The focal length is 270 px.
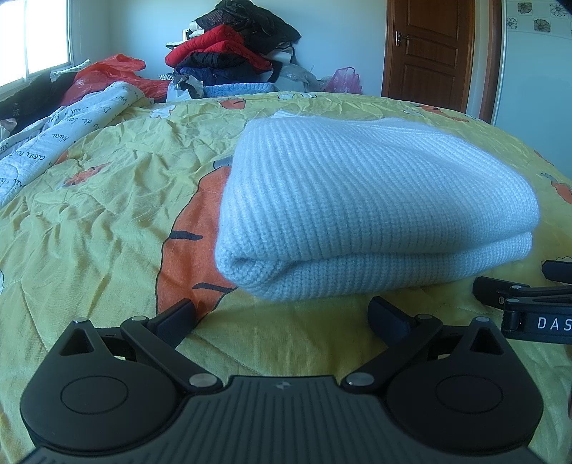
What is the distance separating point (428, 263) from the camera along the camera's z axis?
0.446ft

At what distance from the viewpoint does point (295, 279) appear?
0.433 ft

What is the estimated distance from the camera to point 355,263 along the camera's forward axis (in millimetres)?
133

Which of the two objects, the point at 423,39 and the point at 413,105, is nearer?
the point at 413,105

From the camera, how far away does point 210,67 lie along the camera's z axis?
1324 mm

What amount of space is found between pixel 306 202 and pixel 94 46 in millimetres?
2875

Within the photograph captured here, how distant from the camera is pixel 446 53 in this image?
1.59m

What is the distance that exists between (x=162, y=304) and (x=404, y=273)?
14.0 cm

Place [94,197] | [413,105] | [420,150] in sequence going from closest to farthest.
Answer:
[420,150]
[94,197]
[413,105]

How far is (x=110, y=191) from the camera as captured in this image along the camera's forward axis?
0.24 meters

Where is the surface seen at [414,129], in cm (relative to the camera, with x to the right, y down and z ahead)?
(11.5, -9.4, 19.8)

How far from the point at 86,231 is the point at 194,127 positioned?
0.921 feet

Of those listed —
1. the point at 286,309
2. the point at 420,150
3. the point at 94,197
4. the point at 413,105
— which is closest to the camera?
the point at 286,309

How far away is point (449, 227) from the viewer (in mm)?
121

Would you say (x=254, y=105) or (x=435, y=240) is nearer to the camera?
(x=435, y=240)

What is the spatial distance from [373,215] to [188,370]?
0.320 ft

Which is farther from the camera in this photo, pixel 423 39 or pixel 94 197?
pixel 423 39

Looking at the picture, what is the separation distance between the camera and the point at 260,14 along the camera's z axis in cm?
141.4

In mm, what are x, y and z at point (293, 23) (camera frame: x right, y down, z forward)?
(97, -1771, 1684)

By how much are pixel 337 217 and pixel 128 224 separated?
172 mm

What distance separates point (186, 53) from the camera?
1.38 metres

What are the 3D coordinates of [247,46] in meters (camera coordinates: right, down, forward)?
(-0.227, -1.243, 1.407)

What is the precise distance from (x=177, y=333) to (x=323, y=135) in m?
0.15
